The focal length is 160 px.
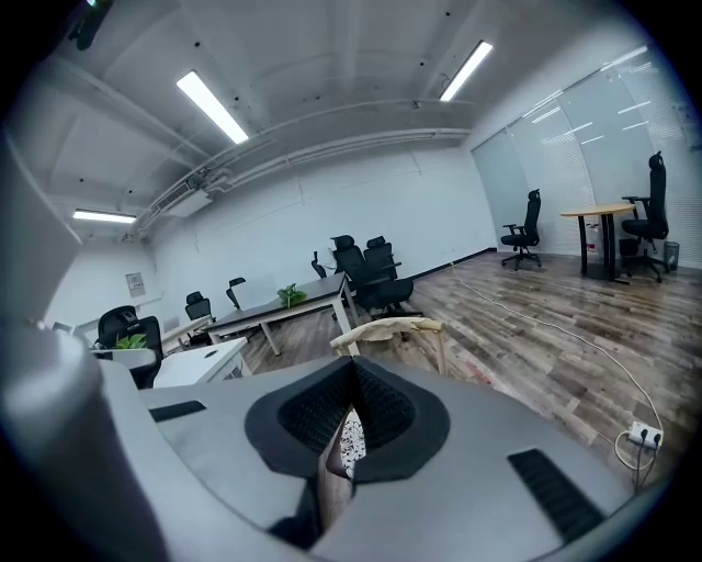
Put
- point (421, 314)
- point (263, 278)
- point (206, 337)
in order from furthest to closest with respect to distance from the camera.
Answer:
1. point (206, 337)
2. point (421, 314)
3. point (263, 278)

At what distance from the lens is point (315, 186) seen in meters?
2.938

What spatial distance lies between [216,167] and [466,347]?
4.359 m

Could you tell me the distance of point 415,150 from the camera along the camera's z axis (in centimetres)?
292.0

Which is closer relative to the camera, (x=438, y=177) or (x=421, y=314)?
(x=421, y=314)

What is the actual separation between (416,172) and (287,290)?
3.386m

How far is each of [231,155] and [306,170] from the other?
1431 mm

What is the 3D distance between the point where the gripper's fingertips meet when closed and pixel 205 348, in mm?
848

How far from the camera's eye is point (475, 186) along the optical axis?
117.60 inches

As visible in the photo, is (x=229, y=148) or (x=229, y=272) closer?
(x=229, y=148)

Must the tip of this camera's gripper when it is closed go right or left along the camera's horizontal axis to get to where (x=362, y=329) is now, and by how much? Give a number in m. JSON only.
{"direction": "right", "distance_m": 0.042}

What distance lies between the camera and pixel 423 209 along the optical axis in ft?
10.088

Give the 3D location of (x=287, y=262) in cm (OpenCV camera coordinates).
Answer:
(-123.6, -26.1, 305.4)

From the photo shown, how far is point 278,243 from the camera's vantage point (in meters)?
3.006

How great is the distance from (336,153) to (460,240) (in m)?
3.016

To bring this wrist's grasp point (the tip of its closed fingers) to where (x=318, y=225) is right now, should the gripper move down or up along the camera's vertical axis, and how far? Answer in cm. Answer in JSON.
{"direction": "up", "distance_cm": 101.1}

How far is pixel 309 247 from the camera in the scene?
3.051 metres

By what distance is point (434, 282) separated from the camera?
2.673m

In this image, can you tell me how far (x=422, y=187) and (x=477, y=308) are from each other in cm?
265.2

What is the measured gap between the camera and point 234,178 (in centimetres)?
233.9

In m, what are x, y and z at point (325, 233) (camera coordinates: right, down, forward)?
(-0.516, -0.812, 3.044)

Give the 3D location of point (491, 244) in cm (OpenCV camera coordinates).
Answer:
(320.0, -74.4, 315.0)

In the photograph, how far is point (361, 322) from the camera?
87.63 inches

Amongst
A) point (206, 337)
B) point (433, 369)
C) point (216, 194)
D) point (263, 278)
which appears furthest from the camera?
point (216, 194)

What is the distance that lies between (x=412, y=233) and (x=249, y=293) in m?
2.942

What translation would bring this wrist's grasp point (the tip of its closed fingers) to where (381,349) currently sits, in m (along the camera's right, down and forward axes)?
(0.274, 0.635, 1.379)
